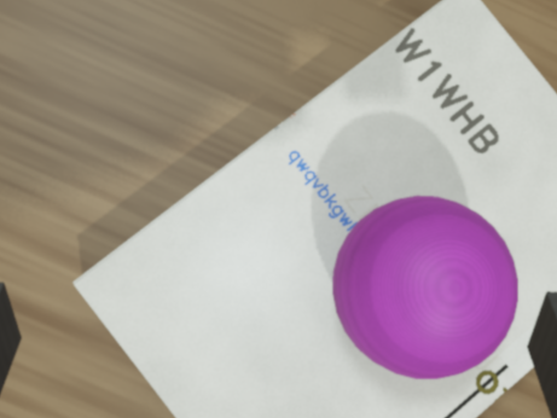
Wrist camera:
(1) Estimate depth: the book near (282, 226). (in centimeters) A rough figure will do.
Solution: 25
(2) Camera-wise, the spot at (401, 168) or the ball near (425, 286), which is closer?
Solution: ball near (425, 286)
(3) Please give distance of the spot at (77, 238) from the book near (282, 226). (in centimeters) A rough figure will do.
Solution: 8
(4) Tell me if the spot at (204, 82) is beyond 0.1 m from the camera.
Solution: Yes
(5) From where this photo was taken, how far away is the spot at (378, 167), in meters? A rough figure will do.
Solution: 0.25
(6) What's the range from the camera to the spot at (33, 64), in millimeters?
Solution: 265
